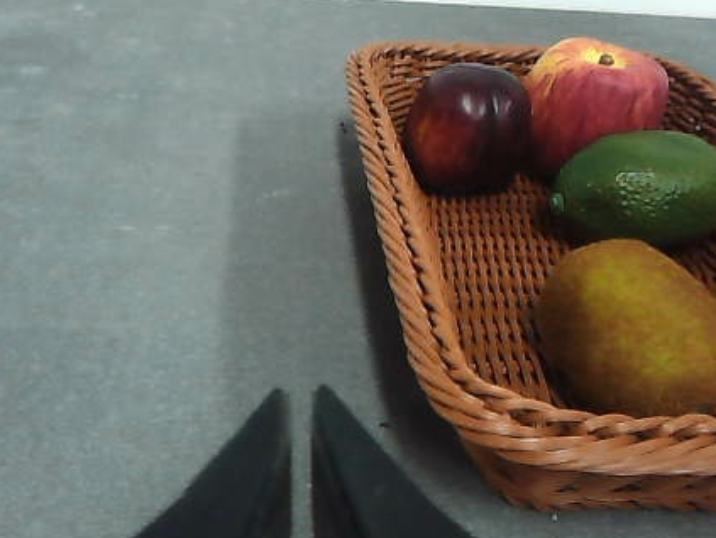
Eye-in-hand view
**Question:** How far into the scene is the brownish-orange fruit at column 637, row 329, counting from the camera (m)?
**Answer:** 0.256 metres.

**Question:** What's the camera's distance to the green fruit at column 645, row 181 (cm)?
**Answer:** 33.7 centimetres.

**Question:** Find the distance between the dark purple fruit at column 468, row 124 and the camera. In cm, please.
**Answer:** 36.6 centimetres.

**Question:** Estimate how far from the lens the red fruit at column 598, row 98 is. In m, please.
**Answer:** 0.372 metres.

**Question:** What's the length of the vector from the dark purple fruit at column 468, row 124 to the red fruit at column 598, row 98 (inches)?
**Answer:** 2.5 inches.

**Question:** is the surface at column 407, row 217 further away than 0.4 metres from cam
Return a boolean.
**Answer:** False

